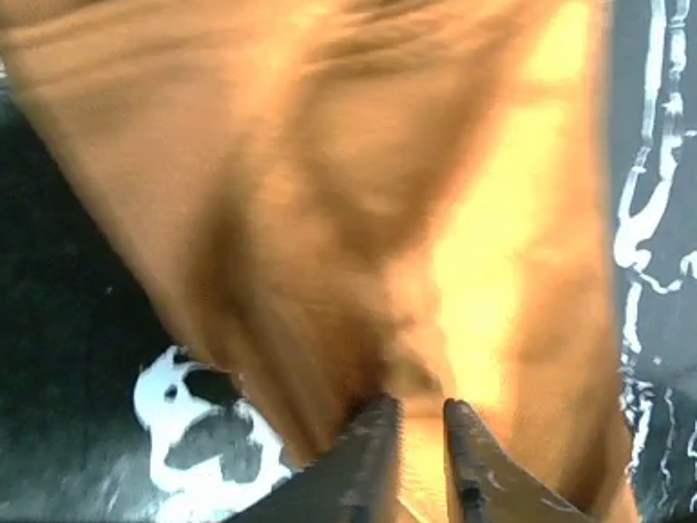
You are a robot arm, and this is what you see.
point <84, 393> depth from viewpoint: 5 in
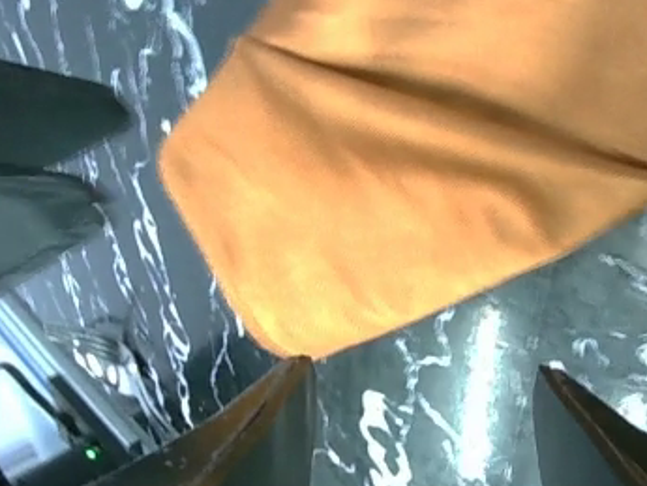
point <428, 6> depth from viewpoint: 6 in
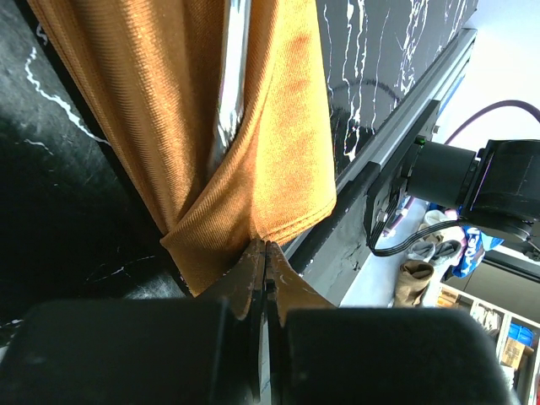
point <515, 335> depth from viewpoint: 121 in
